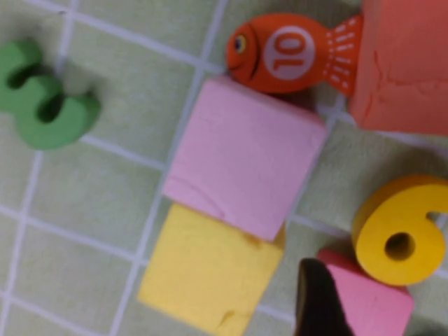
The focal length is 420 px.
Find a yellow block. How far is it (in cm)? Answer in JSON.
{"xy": [206, 269], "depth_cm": 13.1}
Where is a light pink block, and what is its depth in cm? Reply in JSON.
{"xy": [245, 157], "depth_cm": 12.0}
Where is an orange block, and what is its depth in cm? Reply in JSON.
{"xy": [406, 63], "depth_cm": 10.8}
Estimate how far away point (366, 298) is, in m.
0.149
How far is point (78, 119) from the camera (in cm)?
15.1
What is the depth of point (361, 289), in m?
0.148
